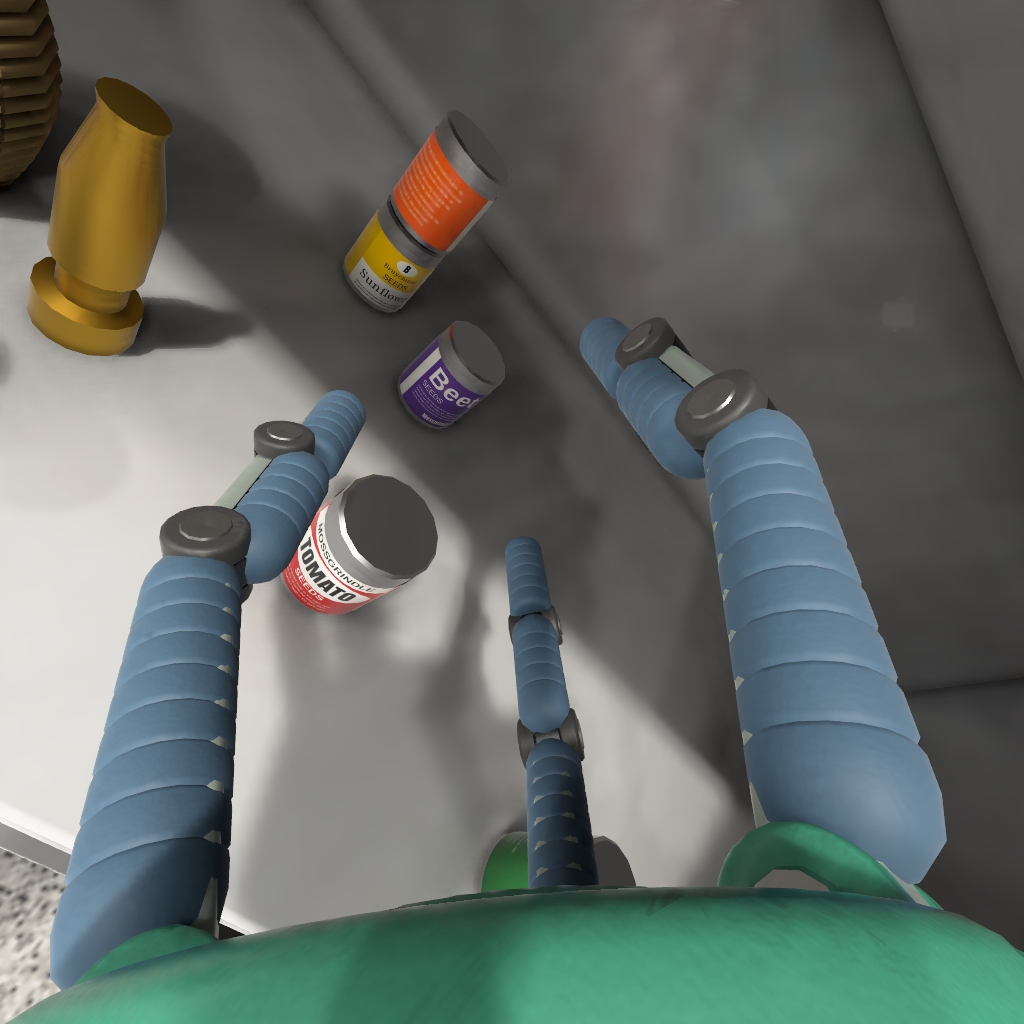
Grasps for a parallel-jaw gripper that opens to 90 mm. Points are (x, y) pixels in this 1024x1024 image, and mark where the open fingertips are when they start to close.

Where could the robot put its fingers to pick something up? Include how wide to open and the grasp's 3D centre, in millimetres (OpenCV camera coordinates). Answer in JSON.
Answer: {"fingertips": [[5, 141], [202, 239]], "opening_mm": 50, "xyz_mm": [-131, -104, 154]}

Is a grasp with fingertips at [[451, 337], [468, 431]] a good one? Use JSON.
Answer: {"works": true}

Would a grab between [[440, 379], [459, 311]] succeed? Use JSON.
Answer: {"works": false, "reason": "finger_hits_object"}

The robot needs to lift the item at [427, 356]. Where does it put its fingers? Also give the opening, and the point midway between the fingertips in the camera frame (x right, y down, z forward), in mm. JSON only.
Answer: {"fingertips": [[414, 336], [483, 418]], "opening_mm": 69, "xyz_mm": [-42, -90, 316]}

